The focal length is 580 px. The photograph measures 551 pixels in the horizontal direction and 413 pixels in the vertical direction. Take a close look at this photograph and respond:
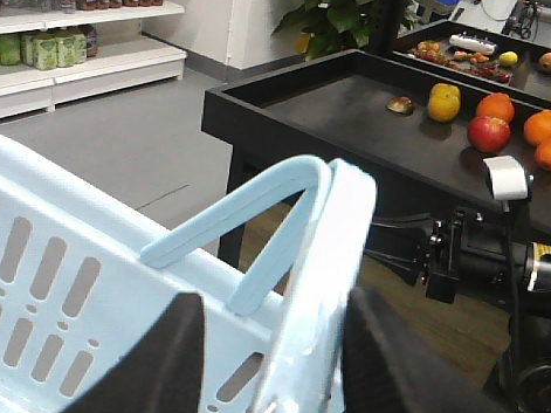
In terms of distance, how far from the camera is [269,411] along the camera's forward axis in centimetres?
10.7

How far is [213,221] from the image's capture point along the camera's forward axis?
8.49 inches

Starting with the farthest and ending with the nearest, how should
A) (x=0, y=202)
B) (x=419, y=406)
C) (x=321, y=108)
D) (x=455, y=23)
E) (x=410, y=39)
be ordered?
(x=455, y=23) → (x=410, y=39) → (x=321, y=108) → (x=0, y=202) → (x=419, y=406)

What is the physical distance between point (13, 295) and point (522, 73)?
6.637ft

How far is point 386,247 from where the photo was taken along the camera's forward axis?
50.7 centimetres

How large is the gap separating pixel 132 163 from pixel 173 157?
0.613 ft

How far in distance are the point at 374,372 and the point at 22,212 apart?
0.207 m

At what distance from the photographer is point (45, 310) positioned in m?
0.287

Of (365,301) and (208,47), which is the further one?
(208,47)

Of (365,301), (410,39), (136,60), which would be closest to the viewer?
(365,301)

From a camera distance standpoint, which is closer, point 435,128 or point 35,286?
point 35,286

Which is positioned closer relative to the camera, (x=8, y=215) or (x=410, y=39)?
(x=8, y=215)

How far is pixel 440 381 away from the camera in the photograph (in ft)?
0.273

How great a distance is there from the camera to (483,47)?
215.5 centimetres

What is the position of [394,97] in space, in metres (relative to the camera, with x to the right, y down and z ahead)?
(0.341, -0.312, 1.648)

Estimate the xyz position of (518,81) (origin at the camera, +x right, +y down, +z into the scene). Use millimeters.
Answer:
(803, -414, 1909)

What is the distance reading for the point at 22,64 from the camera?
2749 millimetres

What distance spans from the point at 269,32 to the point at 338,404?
10.902ft

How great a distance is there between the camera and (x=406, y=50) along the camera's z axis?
2.064 m

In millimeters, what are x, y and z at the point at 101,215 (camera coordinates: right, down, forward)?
(-75, 4, 251)

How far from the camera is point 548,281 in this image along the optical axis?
17.66 inches

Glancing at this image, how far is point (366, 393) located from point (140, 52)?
10.884ft

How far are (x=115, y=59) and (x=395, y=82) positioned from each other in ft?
5.984
